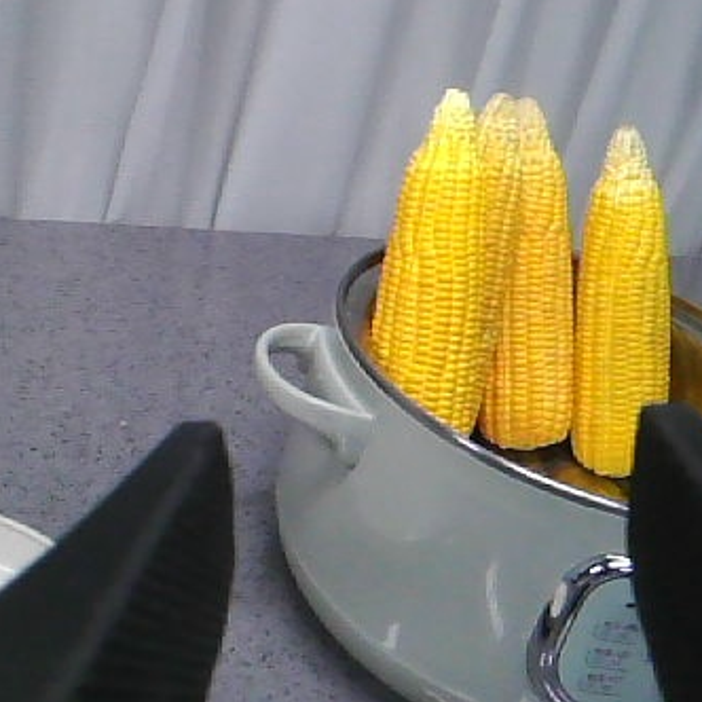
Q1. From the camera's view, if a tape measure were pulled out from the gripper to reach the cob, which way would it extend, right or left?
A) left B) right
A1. B)

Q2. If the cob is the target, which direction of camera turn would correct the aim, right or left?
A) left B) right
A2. B)

